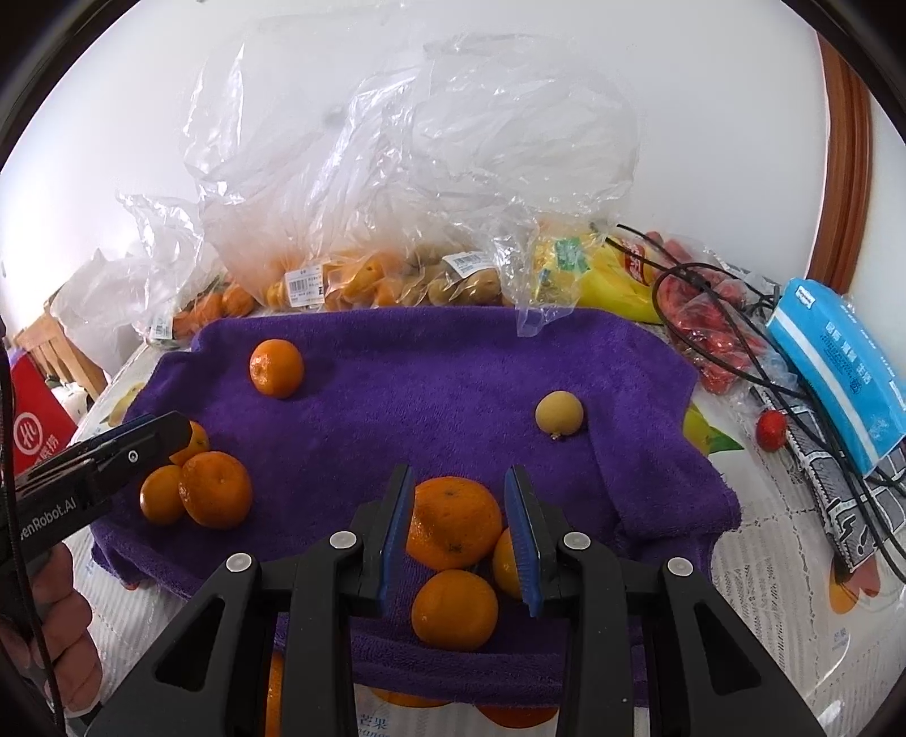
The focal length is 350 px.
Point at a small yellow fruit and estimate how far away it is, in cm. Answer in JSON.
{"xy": [558, 413], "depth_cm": 17.6}
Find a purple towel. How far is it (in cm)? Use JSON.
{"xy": [435, 390], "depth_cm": 22.0}
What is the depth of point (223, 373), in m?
0.244
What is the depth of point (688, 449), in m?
0.130
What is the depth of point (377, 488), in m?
0.169
